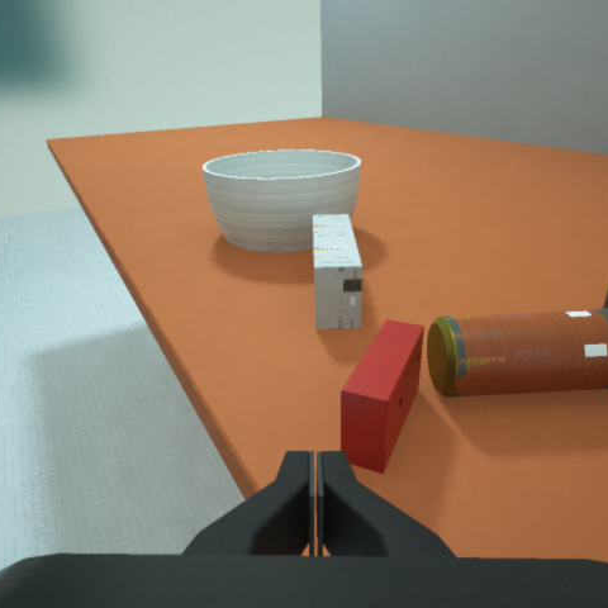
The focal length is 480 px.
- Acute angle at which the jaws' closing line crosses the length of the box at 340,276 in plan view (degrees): 90
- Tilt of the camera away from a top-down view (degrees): 64
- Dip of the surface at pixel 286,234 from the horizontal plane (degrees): 71
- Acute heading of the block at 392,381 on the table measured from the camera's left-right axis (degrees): 65
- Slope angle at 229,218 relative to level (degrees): 77
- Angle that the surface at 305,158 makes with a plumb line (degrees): 2
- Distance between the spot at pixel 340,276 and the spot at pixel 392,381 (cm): 14.7
